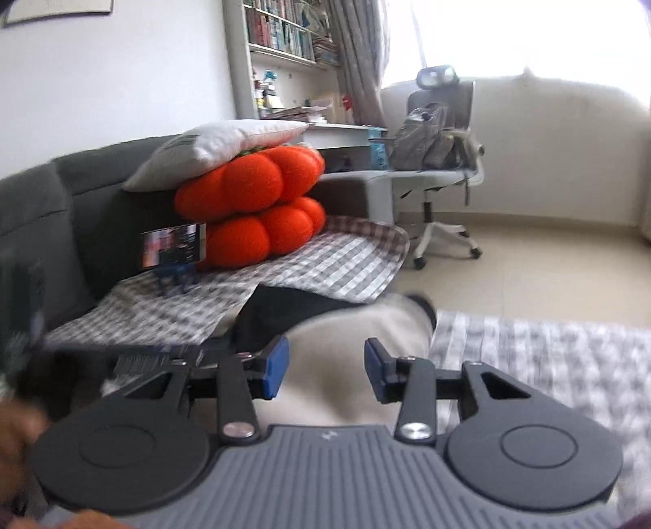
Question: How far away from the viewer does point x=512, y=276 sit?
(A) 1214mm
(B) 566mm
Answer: A

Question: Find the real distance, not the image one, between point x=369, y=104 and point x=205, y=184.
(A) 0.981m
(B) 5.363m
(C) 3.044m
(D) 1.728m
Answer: D

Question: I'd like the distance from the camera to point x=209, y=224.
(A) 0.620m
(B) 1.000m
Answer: A

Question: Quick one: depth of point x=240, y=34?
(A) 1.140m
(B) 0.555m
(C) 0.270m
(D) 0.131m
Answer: A

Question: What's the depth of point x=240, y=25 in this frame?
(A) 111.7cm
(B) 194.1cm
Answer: A

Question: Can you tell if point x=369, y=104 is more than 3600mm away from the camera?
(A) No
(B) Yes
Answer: A

